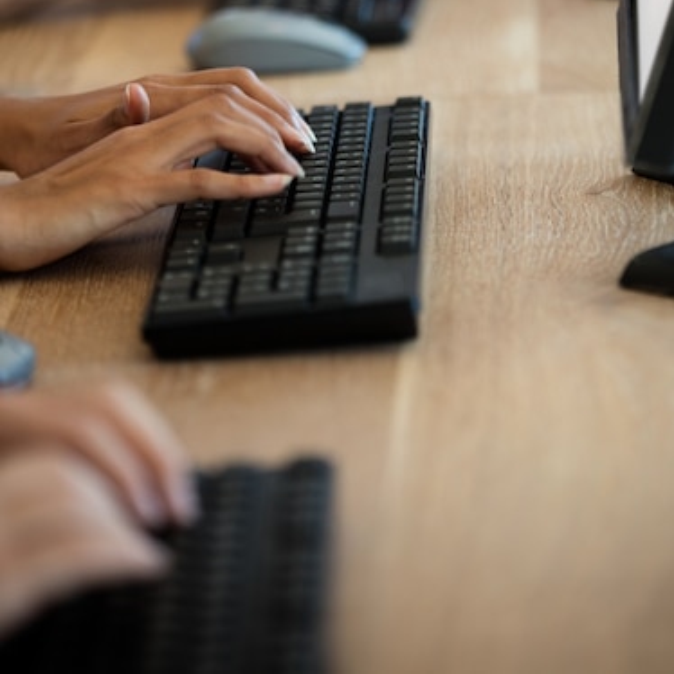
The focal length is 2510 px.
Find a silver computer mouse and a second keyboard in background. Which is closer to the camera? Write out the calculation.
Silver computer mouse: at (273, 42), depth ≈ 161.3 cm
Second keyboard in background: at (305, 245), depth ≈ 131.9 cm
Compare the depths: 131.9 < 161.3
Answer: second keyboard in background
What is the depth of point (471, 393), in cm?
124.2
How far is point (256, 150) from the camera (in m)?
1.373
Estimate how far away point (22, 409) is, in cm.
116.6
